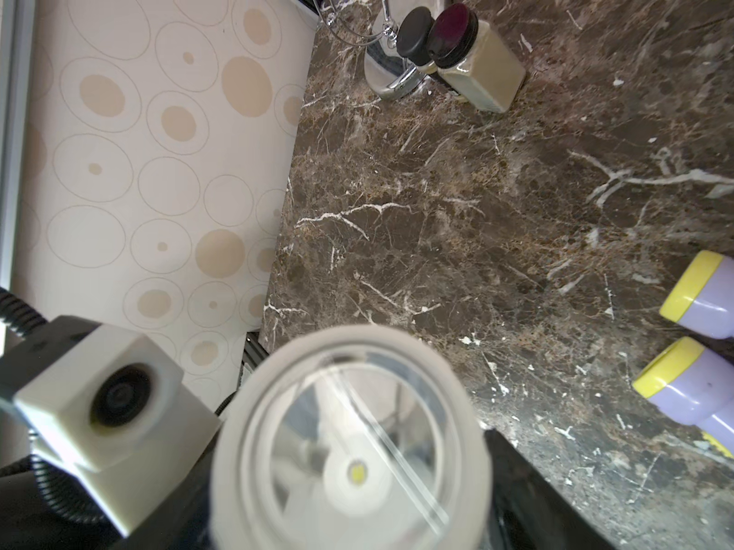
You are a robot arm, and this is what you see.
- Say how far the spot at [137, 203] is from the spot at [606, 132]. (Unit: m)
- Roughly 0.696 meters in a straight line.
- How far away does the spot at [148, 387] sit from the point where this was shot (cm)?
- Around 11.1 centimeters.
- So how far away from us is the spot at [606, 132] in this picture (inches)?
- I'd say 10.3 inches.
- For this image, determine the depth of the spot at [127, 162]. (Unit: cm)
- Its depth is about 54.0 centimeters.
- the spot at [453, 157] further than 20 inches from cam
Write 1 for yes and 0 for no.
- 0
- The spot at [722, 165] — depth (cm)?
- Somewhere near 21.3 centimeters.
